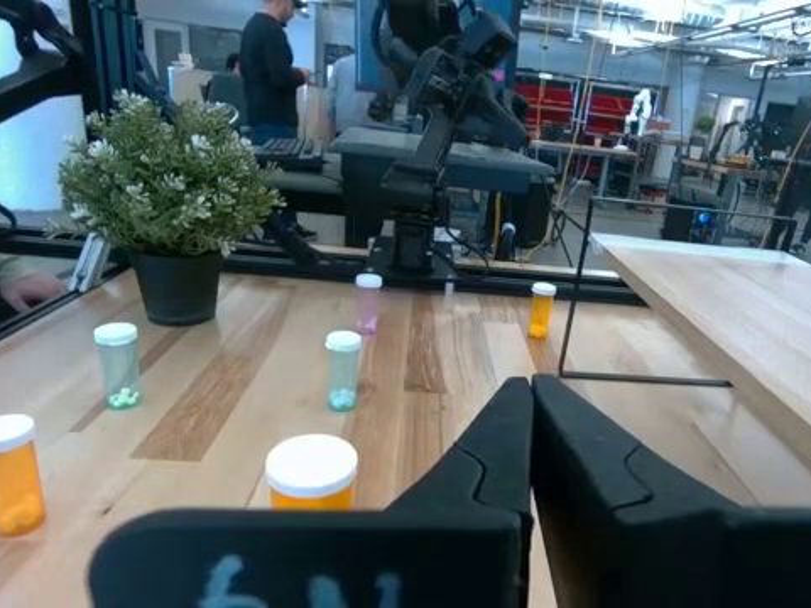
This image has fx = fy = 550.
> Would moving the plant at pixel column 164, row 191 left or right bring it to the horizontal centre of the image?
right
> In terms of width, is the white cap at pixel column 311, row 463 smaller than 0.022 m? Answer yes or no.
No
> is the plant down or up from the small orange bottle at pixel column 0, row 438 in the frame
up
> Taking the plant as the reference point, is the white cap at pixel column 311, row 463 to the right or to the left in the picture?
right
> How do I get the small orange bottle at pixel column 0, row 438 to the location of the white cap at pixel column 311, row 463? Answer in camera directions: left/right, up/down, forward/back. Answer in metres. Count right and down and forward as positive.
[0.157, 0.012, 0.001]
